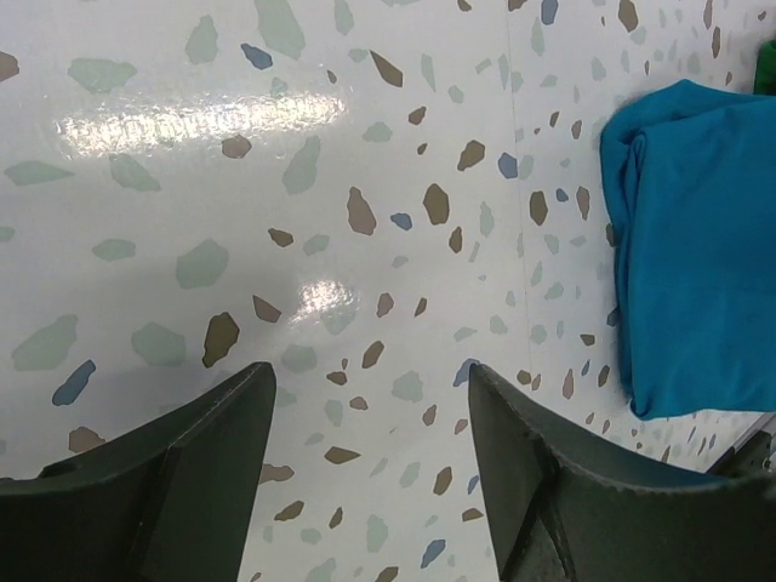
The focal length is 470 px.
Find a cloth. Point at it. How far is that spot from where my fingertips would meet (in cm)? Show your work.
Where the fingertips would meet: at (369, 373), depth ≈ 14.8 cm
Cloth: at (688, 154), depth ≈ 28.1 cm
Ahead = object depth - fingertip depth = 28.1 - 14.8 = 13.3 cm
Right of the fingertips ≈ 18.4 cm
Down from the fingertips ≈ -10.9 cm
Total distance = √(ahead² + right² + down²) = √(13.3² + 18.4² + (-10.9)²) = 25.2 cm
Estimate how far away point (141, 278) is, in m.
0.15
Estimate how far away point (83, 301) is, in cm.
14.6
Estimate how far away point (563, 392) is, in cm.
30.2
